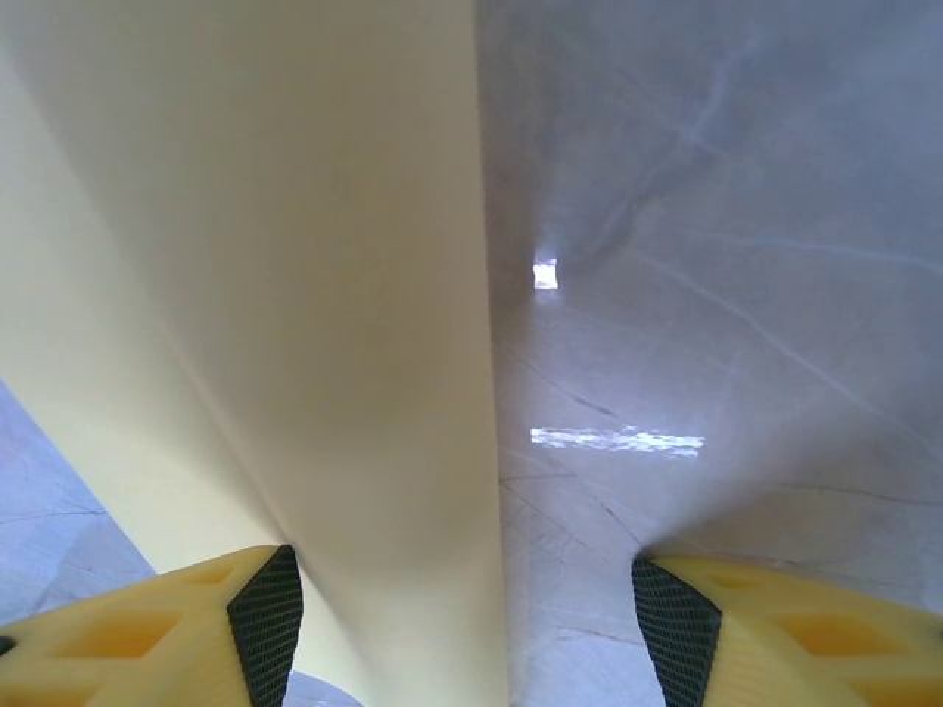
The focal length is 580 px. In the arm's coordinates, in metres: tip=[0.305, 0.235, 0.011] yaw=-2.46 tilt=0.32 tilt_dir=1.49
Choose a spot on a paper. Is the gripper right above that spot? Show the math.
Paper: at (295, 295)
Spot straight below the gripper: (478, 554)
Gap right in the picture: about -0.022 m
Gap up in the picture: about 0.049 m
Picture right, in the arm's axes = (cos(yaw), sin(yaw)) = (cos(-2.46), sin(-2.46)) = (-0.777, -0.630)
Picture up, in the arm's axes = (-sin(yaw), cos(yaw)) = (0.630, -0.777)
Move = gap right * picture right + gap up * picture up = -0.022 * (-0.777, -0.630) + 0.049 * (0.630, -0.777) = (0.048, -0.024) m
New position = tip + move = (0.305, 0.235) + (0.048, -0.024) = (0.353, 0.211) m
Length of the move = sqrt(0.048^2 + (-0.024)^2) = 0.054 m
Lined up (within 0.02 m)? 0.054 >= 0.02, so no
